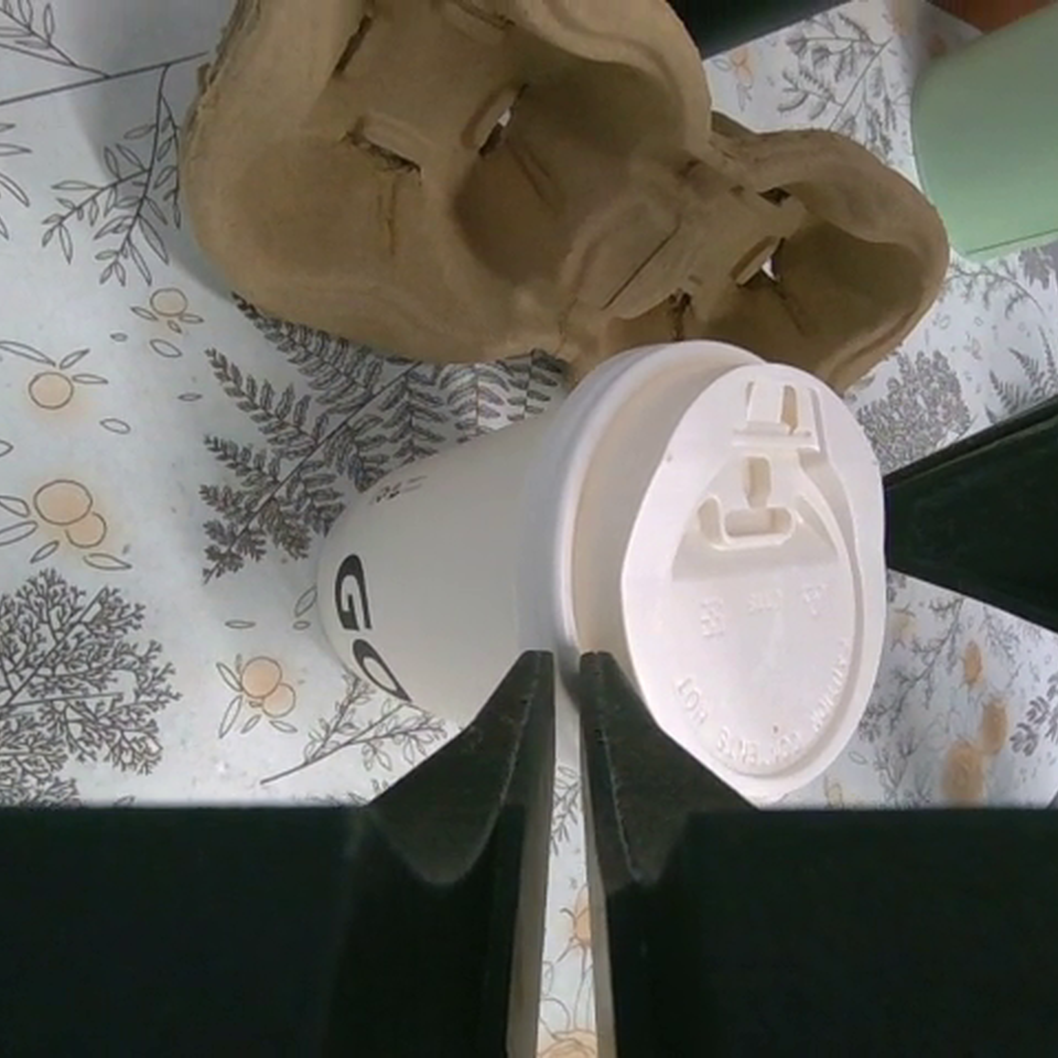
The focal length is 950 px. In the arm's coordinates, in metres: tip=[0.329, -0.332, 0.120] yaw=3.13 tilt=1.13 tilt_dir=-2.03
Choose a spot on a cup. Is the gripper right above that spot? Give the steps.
Cup: at (651, 527)
Going straight down, the gripper lands at: (269, 642)
Error right in the image: about 0.009 m
Error up in the image: about 0.021 m
Image right, in the arm's axes = (cos(yaw), sin(yaw)) = (cos(3.13), sin(3.13)) = (-1.000, 0.012)
Image up, in the arm's axes = (-sin(yaw), cos(yaw)) = (-0.012, -1.000)
Move = error right * image right + error up * image up = 0.009 * (-1.000, 0.012) + 0.021 * (-0.012, -1.000) = (-0.009, -0.021) m
New position = tip + move = (0.329, -0.332) + (-0.009, -0.021) = (0.320, -0.353) m
Length of the move = sqrt((-0.009)^2 + (-0.021)^2) = 0.023 m
Lined up (within 0.02 m)? 0.023 >= 0.02, so no
